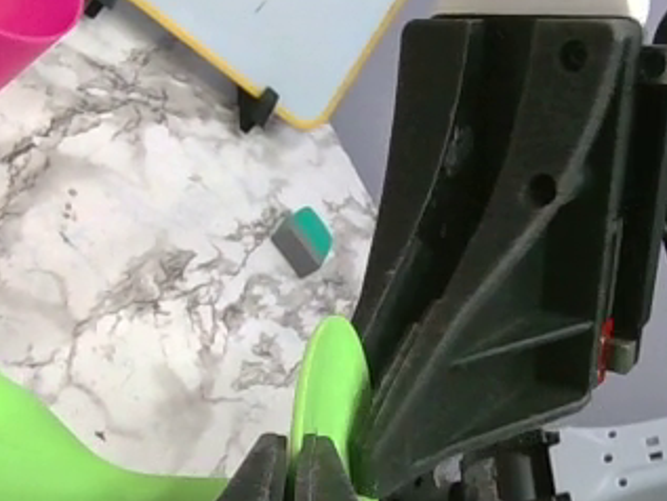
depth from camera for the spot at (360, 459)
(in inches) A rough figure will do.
around 7 in
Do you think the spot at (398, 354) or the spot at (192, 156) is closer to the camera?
the spot at (398, 354)
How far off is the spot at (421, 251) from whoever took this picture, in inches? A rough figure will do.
around 8 in
